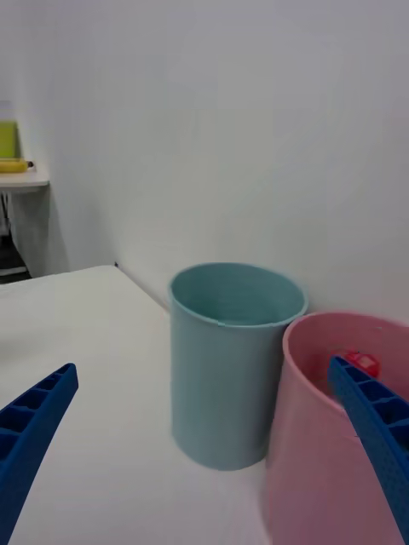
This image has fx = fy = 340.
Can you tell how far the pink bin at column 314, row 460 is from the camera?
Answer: Around 10.7 in.
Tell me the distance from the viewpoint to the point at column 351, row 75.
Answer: Around 13.5 in.
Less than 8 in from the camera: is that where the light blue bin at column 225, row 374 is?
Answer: No.
